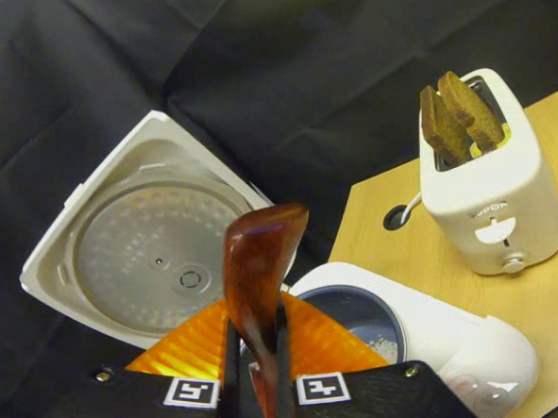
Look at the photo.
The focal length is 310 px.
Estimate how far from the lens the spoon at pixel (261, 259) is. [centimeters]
9.5 cm
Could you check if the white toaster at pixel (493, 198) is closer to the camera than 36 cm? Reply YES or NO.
YES
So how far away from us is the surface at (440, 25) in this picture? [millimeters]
433 mm
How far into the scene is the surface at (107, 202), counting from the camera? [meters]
0.234 m
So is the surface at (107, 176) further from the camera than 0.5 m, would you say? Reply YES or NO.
NO
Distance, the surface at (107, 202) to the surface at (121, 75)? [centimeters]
77.2 cm
